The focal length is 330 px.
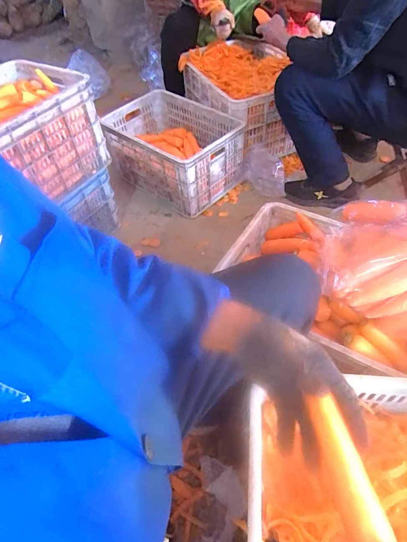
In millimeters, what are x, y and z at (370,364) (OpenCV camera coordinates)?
(320, 179, 635)

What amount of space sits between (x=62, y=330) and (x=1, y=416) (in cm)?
6.4

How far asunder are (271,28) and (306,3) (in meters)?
0.213

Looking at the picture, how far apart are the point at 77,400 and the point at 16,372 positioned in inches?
1.89

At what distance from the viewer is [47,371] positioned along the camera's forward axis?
211 millimetres

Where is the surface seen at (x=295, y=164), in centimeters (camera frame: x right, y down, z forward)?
(41.3, -47.8, 149.2)

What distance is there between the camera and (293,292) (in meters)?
0.543

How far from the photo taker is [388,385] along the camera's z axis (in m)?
0.588

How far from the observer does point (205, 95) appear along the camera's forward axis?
4.822ft

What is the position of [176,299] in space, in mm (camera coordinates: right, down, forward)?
(-30, 32, 373)

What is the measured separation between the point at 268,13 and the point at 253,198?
677 mm

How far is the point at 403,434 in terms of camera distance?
62.8 centimetres

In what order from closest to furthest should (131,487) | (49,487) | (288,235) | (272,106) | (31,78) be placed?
(49,487), (131,487), (288,235), (31,78), (272,106)

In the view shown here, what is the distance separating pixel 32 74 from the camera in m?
1.052

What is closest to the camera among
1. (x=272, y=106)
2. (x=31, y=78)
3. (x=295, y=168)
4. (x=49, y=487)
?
(x=49, y=487)

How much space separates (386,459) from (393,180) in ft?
3.828

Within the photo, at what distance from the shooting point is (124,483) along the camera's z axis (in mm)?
262

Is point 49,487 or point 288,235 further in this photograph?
point 288,235

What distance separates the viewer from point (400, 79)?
0.923 meters

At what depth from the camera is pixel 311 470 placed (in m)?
0.570

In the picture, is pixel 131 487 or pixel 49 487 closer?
pixel 49 487

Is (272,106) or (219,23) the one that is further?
(219,23)

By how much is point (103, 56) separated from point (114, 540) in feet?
9.254
